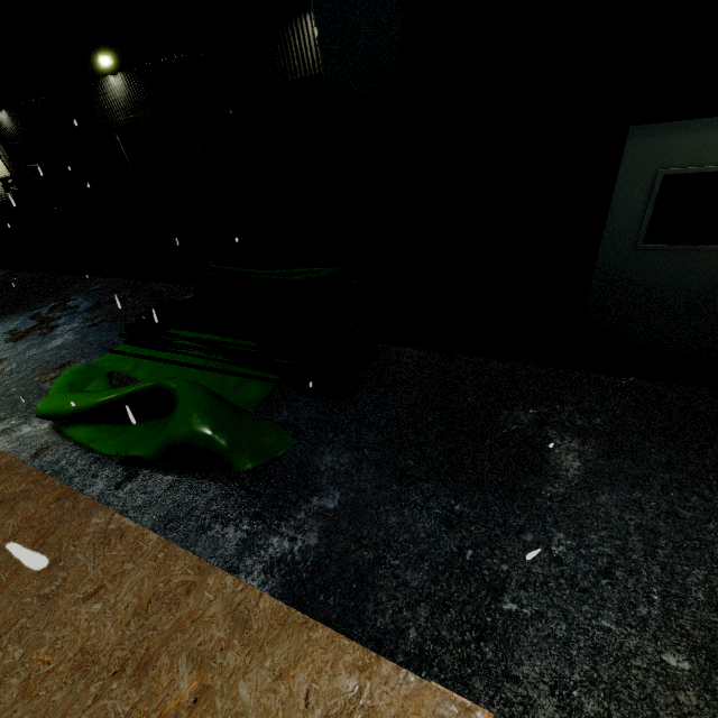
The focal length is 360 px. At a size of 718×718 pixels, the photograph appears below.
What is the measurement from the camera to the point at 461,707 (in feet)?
3.35

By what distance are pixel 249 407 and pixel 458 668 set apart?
3.53m

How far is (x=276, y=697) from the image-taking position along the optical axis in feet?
3.60

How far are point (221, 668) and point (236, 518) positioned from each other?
259 cm

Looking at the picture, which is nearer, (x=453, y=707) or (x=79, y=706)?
(x=453, y=707)

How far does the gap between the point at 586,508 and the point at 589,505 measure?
5cm

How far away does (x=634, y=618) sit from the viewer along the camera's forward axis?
249 cm

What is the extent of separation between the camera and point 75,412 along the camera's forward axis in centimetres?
477

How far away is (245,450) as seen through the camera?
159 inches

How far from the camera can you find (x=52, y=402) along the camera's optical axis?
4.95 meters

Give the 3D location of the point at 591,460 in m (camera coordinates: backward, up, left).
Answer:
(-3.51, -0.99, -2.28)

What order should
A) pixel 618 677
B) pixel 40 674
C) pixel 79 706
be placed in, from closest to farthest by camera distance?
pixel 79 706 → pixel 40 674 → pixel 618 677

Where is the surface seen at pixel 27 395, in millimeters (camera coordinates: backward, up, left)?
(-6039, -613, 5577)

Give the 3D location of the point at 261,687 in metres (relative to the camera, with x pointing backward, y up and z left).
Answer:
(-1.12, -1.03, 0.30)

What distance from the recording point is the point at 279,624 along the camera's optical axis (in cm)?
125

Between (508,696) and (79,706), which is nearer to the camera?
(79,706)

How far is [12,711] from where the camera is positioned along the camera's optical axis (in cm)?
117

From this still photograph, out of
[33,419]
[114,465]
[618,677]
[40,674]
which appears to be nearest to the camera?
[40,674]

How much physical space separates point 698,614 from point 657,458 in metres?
1.36

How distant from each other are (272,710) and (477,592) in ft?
7.16

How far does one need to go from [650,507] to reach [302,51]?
13.4 m

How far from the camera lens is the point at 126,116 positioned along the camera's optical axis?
1458 cm

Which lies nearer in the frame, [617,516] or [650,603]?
[650,603]
